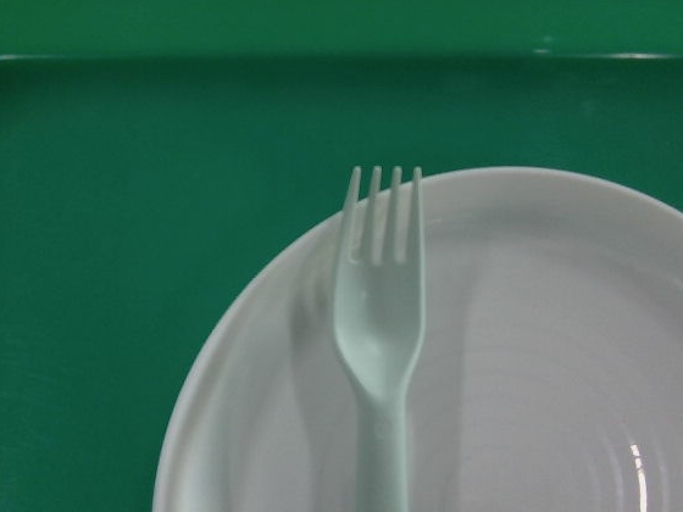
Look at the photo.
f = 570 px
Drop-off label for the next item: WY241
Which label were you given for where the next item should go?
The next item should go to WY241.
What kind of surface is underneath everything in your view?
It is a smooth green surface that looks like a tray.
What is the distance between pixel 501,150 and the pale plastic fork at 377,322, measured point to point? Use a full sentence.
Pixel 501,150 and the pale plastic fork at 377,322 are 0.064 m apart.
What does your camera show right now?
A pale fork lies on a white plate with no food on it, set against a green surface.
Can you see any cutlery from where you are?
Yes, a fork.
